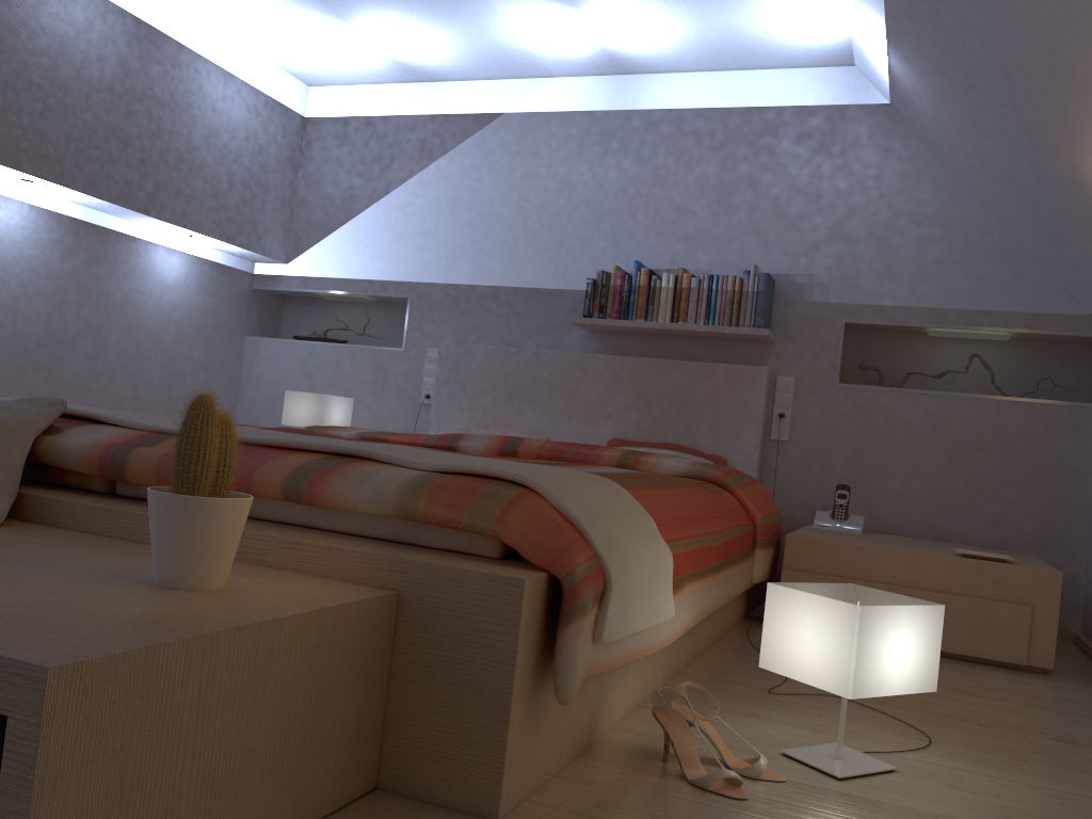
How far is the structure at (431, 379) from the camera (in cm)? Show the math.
Edge pixels: (433, 347), (426, 403)
True size ~ 28.9 cm
Apparent size = sqrt((433 - 426)**2 + (403 - 347)**2) = 56 px
Focal length ~ 950 px
Depth = focal length * true size / apparent size = 950 * 28.9 / 56 = 490.3 cm
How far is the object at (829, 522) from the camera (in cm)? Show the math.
Edge pixels: (814, 516), (863, 524)
True size ~ 20.5 cm
Apparent size = sqrt((863 - 814)**2 + (524 - 516)**2) = 50 px
Depth = focal length * true size / apparent size = 950 * 20.5 / 50 = 389.5 cm
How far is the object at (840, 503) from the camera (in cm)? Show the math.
Edge pixels: (842, 483), (839, 522)
True size ~ 16.1 cm
Apparent size = sqrt((842 - 839)**2 + (522 - 483)**2) = 39 px
Depth = focal length * true size / apparent size = 950 * 16.1 / 39 = 392.2 cm
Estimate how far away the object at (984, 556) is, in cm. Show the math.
Edge pixels: (954, 551), (1015, 559)
True size ~ 20.8 cm
Apparent size = sqrt((1015 - 954)**2 + (559 - 551)**2) = 62 px
Depth = focal length * true size / apparent size = 950 * 20.8 / 62 = 318.7 cm
